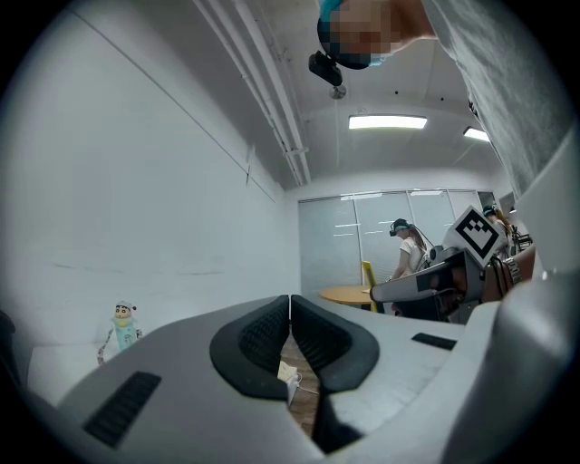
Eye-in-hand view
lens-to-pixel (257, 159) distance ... 1.78 m
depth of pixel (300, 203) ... 2.73 m
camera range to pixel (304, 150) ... 1.80 m
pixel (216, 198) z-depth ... 1.03 m
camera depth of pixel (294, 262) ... 2.44 m
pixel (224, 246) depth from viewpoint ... 1.09 m
